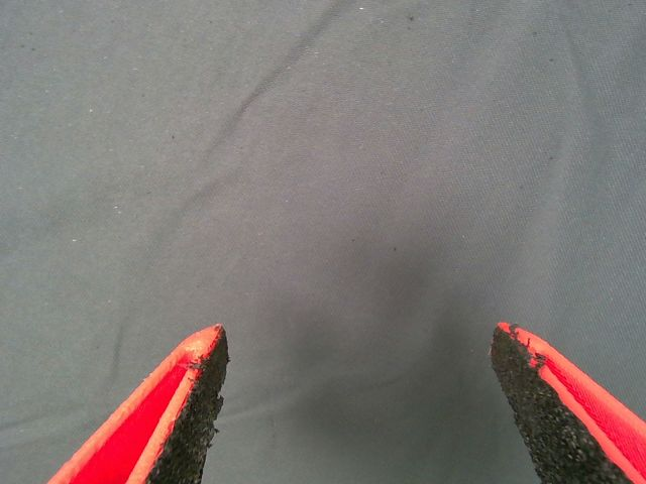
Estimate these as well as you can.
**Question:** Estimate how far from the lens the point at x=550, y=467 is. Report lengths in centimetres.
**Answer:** 7.6 cm.

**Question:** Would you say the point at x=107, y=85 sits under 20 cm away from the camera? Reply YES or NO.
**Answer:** YES.

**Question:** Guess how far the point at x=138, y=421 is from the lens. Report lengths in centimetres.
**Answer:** 6.6 cm.

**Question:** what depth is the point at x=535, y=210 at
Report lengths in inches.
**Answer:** 6.1 in.

